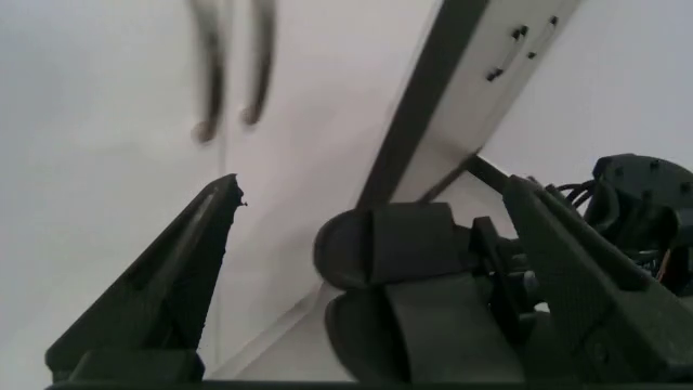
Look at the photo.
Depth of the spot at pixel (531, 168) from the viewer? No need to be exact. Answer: 129cm
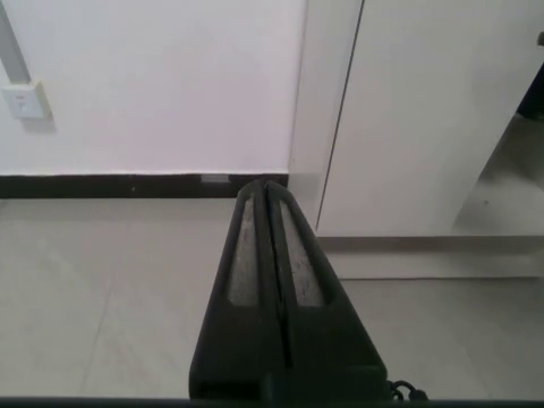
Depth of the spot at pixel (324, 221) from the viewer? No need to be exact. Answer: 57cm
